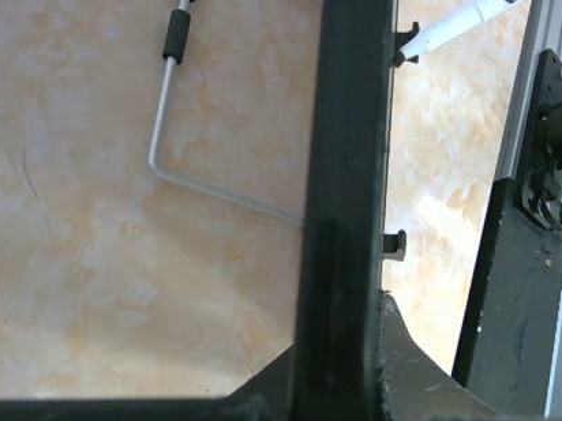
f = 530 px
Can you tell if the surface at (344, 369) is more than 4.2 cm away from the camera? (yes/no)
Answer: yes
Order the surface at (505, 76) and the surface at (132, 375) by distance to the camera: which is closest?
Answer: the surface at (132, 375)
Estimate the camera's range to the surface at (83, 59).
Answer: ~26.5 cm
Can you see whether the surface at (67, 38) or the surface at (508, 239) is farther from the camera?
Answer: the surface at (508, 239)
